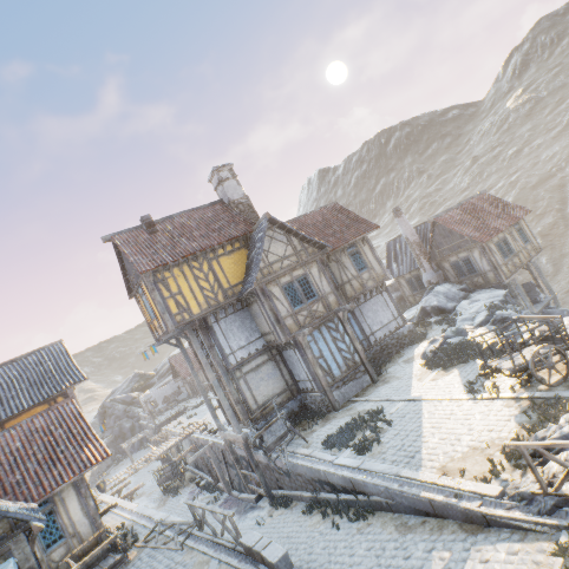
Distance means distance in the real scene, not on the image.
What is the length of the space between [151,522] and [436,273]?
23899 mm

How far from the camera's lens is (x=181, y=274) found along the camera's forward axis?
60.8ft

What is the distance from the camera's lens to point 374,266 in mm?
22926

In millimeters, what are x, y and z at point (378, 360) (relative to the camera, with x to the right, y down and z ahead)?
(5274, 4271, 21857)

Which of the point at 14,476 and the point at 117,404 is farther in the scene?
the point at 117,404

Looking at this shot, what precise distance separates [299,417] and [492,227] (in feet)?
62.4

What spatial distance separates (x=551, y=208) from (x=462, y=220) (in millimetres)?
34652

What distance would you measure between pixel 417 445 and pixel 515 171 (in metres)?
72.5

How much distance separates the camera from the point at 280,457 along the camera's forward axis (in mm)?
16120

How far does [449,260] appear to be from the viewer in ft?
92.8

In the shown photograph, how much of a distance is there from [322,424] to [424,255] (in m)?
17.2

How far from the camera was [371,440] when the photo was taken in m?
13.2

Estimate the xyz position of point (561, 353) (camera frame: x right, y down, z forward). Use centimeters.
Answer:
(871, 215, 1233)

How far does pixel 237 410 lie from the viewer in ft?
66.8

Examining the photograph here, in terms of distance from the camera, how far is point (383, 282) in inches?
909

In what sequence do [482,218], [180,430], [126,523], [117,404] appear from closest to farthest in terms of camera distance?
[126,523]
[482,218]
[180,430]
[117,404]

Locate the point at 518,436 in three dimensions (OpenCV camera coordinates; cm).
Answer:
(568, 366, 958)

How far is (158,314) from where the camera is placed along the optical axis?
718 inches

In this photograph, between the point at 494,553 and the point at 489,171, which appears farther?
the point at 489,171

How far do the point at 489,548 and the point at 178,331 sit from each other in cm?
1447

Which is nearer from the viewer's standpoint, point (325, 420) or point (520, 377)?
point (520, 377)

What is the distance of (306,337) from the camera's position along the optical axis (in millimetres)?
17869

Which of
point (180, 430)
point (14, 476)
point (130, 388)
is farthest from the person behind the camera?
point (130, 388)
